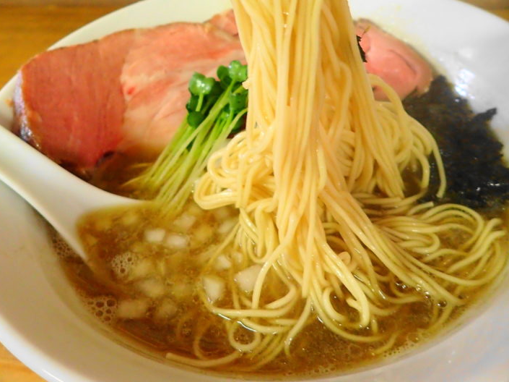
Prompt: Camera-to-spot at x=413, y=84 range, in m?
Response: 0.291 m

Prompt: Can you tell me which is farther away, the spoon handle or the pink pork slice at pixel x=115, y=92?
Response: the pink pork slice

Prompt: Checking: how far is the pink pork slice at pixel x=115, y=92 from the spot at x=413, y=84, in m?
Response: 0.117 m

